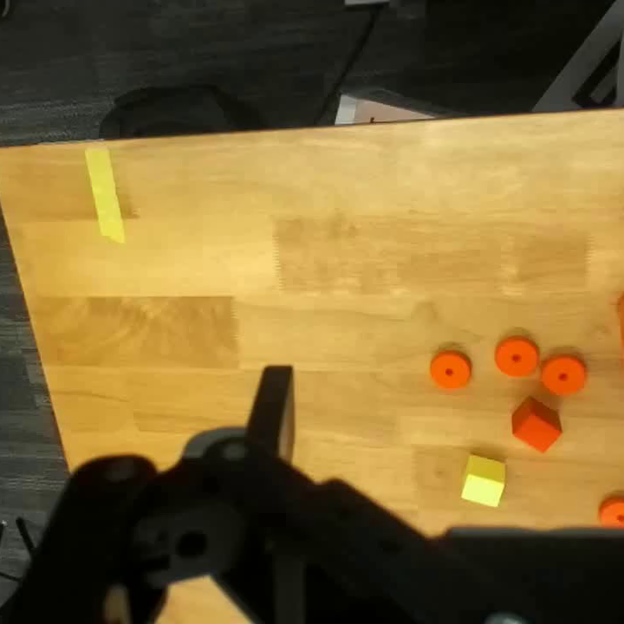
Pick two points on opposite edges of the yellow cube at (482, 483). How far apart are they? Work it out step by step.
Physical size ~ 4.1 cm
Endpoints: (478, 503), (489, 459)
Apparent size = sqrt((489 - 478)**2 + (503 - 459)**2) = 45 px
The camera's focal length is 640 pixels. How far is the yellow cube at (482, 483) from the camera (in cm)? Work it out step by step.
Distance = focal length * physical size / apparent size = 640 * 4.1 / 45 = 58.3 cm
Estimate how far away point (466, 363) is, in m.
0.567
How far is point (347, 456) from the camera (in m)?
0.638
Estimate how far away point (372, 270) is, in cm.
56.5
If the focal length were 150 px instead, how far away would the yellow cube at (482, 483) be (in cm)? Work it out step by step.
Distance = focal length * physical size / apparent size = 150 * 4.1 / 45 = 13.7 cm
